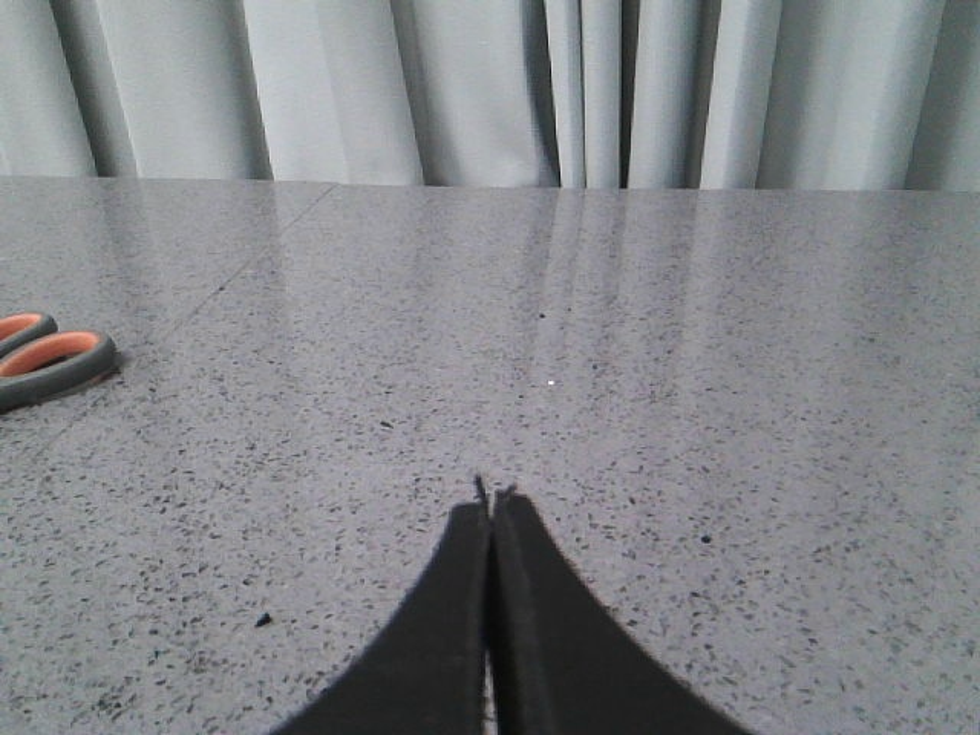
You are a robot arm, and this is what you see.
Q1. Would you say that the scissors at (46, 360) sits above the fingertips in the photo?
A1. Yep

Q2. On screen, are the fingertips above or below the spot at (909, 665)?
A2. Above

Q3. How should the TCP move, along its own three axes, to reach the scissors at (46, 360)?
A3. Left 197 mm, down 51 mm and forward 218 mm

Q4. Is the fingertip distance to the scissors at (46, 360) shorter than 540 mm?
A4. Yep

